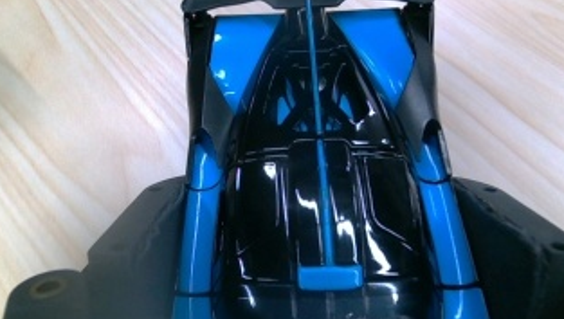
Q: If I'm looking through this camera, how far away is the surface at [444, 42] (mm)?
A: 167mm
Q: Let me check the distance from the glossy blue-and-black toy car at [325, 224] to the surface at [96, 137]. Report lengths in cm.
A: 11.2cm
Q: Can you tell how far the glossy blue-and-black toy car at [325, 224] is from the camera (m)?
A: 0.069m
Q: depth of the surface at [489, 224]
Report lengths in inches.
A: 2.8in
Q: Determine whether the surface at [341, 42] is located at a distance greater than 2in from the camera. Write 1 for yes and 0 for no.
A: 1
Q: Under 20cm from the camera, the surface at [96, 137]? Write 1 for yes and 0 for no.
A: 1
